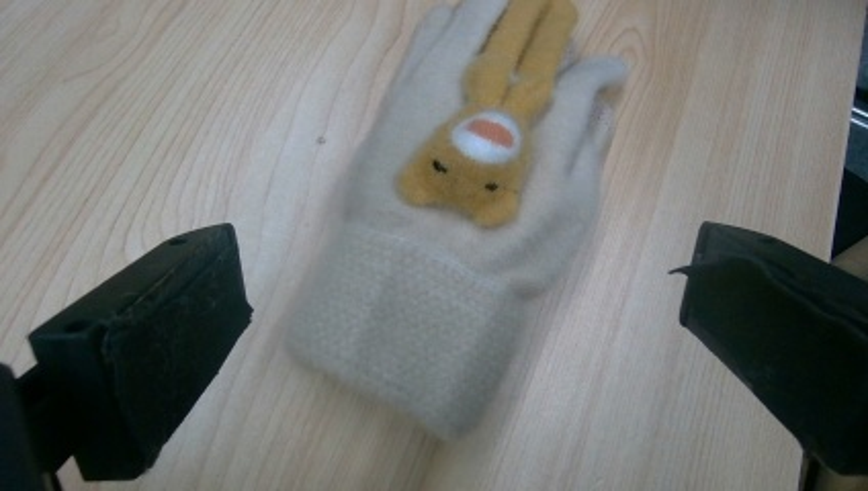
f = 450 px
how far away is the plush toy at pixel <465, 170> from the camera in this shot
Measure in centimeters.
14.0 cm

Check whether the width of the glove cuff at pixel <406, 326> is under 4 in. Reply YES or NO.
YES

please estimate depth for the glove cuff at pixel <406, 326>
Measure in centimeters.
14.0 cm

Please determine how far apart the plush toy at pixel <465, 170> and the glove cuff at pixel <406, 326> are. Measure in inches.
2.1 in

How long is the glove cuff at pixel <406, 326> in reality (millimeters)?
71 mm

